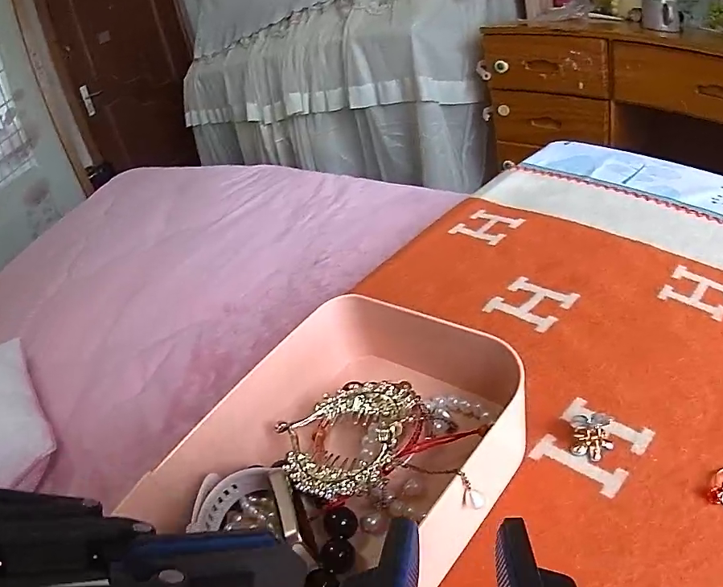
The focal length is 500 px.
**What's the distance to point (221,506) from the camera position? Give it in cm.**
Maybe 21.5 cm.

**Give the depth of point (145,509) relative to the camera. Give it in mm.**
About 209 mm from the camera.

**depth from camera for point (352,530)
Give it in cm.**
Maybe 19.7 cm.

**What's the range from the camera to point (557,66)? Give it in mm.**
Close to 1052 mm.

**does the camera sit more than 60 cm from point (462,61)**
yes

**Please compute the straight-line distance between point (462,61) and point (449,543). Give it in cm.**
About 135.9 cm apart.

